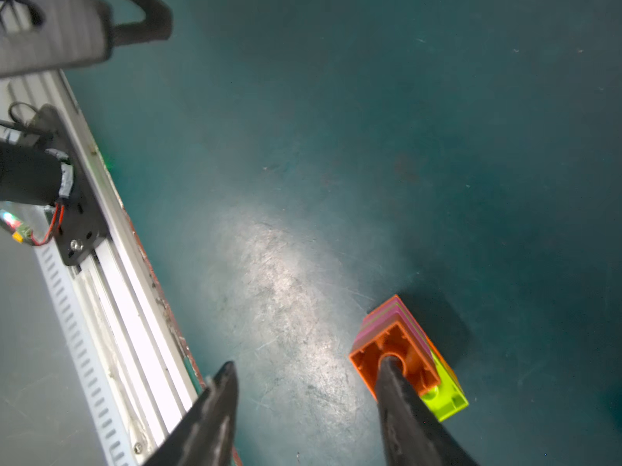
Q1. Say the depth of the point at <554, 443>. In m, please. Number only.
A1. 0.180

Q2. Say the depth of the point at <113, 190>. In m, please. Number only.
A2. 0.308

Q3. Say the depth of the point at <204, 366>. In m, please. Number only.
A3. 0.258

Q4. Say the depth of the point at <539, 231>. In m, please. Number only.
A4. 0.188

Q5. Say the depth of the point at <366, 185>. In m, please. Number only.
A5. 0.223

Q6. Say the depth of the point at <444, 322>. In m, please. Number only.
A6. 0.201

